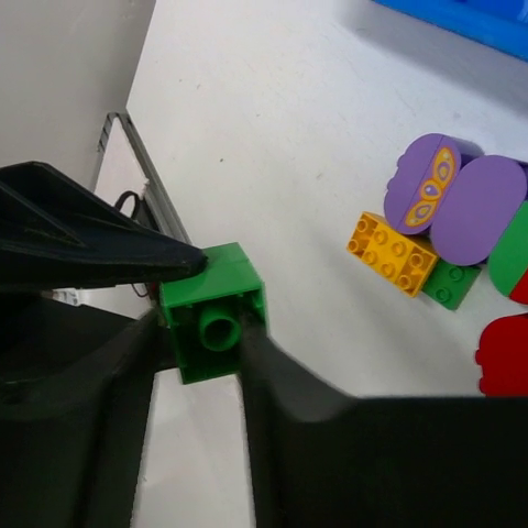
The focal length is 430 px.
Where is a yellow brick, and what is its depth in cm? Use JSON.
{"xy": [404, 259], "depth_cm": 28.0}
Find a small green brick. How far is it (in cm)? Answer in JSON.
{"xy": [202, 305], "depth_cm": 13.8}
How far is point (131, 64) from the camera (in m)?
0.75
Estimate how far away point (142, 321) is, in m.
0.13
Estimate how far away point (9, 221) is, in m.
0.15
